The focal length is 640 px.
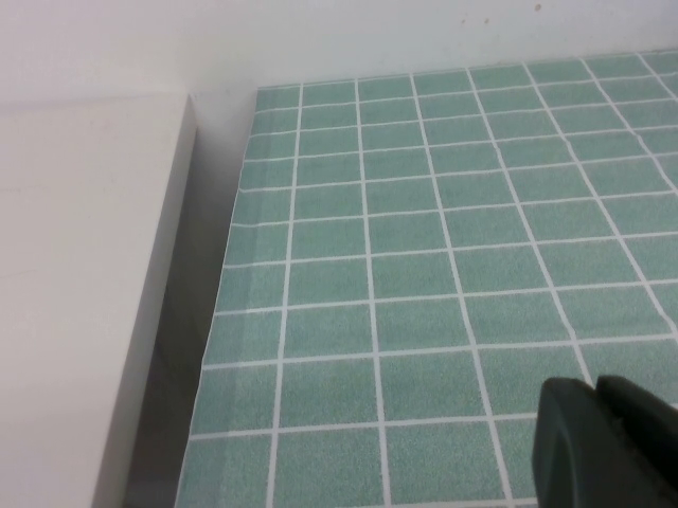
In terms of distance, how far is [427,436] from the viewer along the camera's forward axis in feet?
0.913

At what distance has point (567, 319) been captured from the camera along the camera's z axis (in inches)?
12.78

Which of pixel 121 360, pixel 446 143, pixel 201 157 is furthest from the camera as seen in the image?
pixel 201 157

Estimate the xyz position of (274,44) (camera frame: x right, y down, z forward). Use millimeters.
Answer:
(-54, -176, 529)

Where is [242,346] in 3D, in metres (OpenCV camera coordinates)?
(-0.051, 0.045, 0.332)

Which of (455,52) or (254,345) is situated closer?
(254,345)

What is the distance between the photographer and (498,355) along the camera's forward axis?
0.311 metres

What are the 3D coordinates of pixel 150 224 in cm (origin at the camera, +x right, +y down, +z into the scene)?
(-11.8, -2.2, 40.1)

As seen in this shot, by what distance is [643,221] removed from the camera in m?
0.379

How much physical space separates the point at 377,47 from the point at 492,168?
0.167 m

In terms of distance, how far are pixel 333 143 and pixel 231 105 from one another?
0.124 metres

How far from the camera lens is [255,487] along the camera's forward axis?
0.266 meters

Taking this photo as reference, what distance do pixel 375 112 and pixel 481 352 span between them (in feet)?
0.871

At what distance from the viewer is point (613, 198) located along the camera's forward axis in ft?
1.311

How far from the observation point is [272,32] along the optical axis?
1.711 ft

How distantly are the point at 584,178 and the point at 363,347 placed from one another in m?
0.200

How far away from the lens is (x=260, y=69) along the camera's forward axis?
0.542m

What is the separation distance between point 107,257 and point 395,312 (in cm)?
17.2

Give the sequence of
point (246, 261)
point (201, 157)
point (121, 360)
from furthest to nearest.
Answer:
point (201, 157), point (246, 261), point (121, 360)

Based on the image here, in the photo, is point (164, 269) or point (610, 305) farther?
point (164, 269)

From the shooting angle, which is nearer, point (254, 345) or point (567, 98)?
point (254, 345)

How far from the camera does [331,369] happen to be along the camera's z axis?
0.313 m

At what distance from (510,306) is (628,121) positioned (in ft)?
0.722
